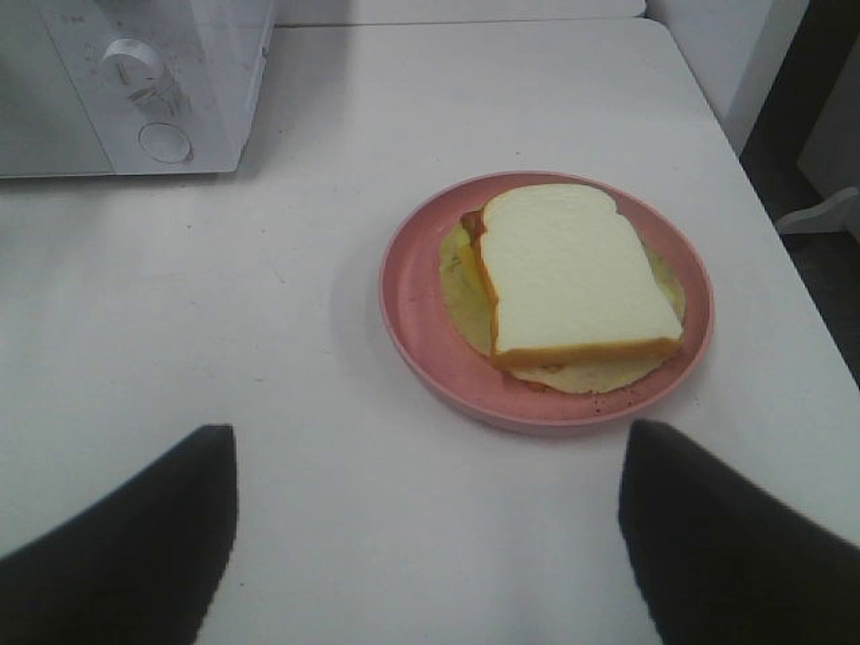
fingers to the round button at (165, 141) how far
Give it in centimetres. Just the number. 43.9
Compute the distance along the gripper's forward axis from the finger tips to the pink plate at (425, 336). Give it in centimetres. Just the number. 29.1
